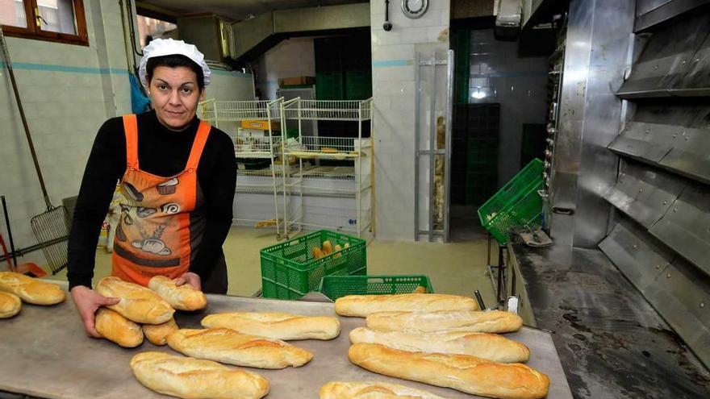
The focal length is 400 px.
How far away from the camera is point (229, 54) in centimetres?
663

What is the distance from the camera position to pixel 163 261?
1.52 m

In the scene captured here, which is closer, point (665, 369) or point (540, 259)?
point (665, 369)

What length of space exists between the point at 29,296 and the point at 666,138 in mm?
2489

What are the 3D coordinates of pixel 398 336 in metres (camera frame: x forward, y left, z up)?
(1.03, -0.11, -0.35)

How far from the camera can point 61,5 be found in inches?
173

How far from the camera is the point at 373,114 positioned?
16.0 feet

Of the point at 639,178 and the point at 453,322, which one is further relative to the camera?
the point at 639,178

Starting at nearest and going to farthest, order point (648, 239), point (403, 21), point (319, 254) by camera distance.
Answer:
point (648, 239) < point (319, 254) < point (403, 21)

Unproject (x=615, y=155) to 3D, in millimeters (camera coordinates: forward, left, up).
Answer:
(2230, -1439, 241)

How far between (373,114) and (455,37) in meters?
2.43

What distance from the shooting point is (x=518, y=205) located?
10.1 ft

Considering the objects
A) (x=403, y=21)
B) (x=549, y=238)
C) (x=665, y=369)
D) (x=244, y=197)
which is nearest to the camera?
(x=665, y=369)

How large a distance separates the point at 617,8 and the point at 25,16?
5079mm

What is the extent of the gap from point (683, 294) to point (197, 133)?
1.90 metres

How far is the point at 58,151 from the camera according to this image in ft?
14.4

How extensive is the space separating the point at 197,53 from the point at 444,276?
3.19 m

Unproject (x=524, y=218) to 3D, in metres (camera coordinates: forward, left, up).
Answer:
(3.10, -1.31, -0.14)

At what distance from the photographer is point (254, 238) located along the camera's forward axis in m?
5.26

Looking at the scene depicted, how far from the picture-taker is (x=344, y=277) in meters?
2.10

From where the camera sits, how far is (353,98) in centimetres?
678

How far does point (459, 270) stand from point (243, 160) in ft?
10.9

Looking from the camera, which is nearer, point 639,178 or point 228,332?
point 228,332
